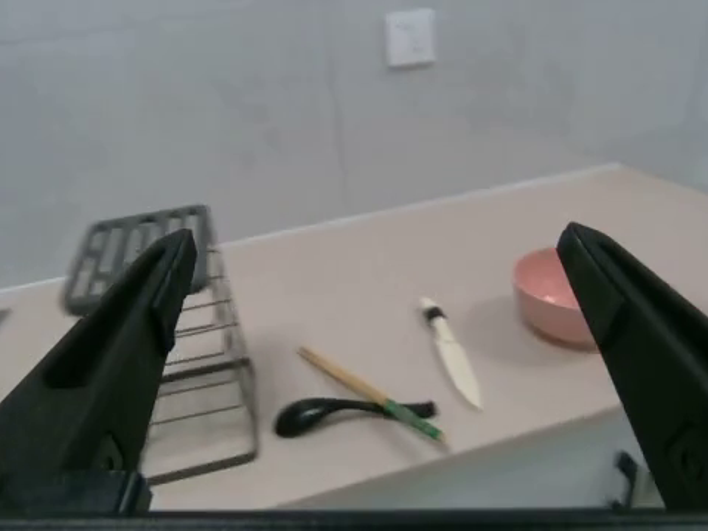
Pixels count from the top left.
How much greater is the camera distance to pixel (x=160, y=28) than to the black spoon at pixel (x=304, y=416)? 0.280 m
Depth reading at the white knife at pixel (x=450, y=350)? 0.553 m
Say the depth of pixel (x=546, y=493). 0.518 m
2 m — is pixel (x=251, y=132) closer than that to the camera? yes
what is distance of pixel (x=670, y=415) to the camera 0.086 m
